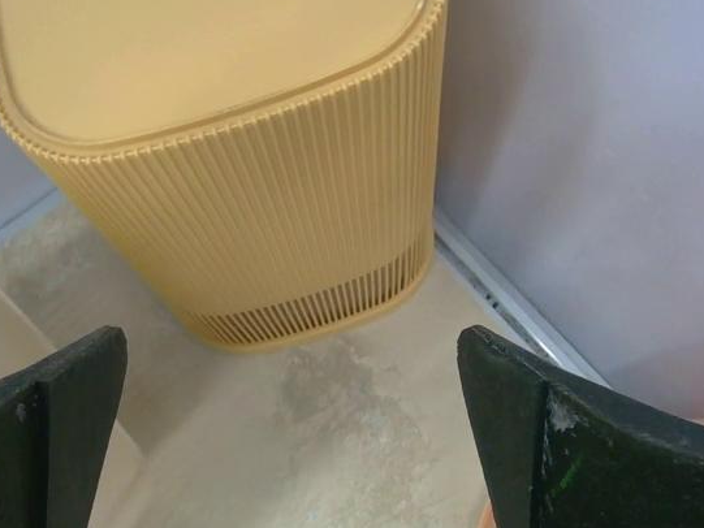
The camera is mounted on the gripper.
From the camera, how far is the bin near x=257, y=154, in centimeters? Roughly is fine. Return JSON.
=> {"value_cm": 24}
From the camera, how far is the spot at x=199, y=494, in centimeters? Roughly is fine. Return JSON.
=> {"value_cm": 45}
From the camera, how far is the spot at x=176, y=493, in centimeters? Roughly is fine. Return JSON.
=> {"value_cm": 45}
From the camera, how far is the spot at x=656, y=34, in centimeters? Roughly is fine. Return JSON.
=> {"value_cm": 28}
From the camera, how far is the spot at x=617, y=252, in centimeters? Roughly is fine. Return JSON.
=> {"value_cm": 41}
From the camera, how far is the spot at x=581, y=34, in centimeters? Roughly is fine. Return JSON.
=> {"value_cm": 31}
